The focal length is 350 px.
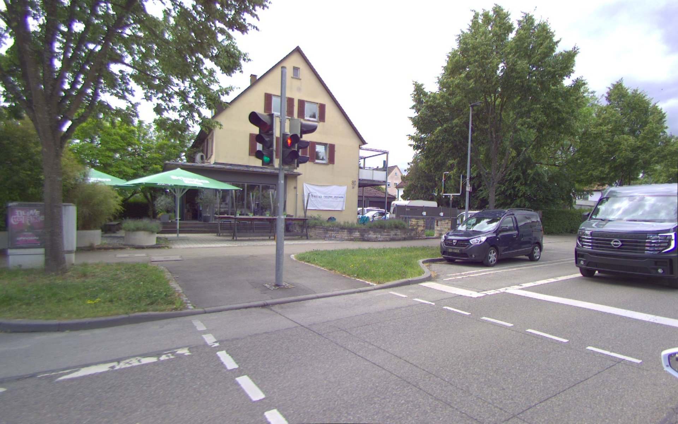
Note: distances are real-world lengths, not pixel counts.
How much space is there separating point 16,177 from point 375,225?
13.3 meters

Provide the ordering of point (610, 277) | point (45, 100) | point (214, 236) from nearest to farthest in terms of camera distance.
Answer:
point (45, 100), point (610, 277), point (214, 236)

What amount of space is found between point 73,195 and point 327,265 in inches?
324

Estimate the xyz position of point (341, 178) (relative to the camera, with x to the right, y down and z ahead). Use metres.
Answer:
(-0.01, -2.44, 24.97)

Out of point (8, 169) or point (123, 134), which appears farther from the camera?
point (123, 134)

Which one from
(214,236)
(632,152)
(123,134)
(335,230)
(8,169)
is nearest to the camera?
(8,169)

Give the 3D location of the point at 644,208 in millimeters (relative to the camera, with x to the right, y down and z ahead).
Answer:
(8436, -170, 9680)

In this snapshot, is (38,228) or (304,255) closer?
(38,228)

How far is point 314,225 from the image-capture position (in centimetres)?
1812

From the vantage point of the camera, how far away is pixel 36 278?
6.26m

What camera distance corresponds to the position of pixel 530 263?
11.1 metres

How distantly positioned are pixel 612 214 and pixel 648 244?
1837mm

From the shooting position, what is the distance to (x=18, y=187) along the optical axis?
10.3 metres

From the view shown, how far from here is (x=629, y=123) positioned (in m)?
28.1

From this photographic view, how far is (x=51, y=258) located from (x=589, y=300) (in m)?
10.3

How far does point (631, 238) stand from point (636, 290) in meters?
1.56

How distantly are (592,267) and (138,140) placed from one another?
24.7m

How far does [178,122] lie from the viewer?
10188mm

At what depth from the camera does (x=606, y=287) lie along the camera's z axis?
767cm

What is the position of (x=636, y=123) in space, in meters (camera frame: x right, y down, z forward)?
(24.44, -7.28, 28.85)

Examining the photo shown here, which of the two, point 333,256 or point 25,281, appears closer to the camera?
point 25,281

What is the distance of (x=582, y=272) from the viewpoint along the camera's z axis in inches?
369

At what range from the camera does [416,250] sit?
12895mm
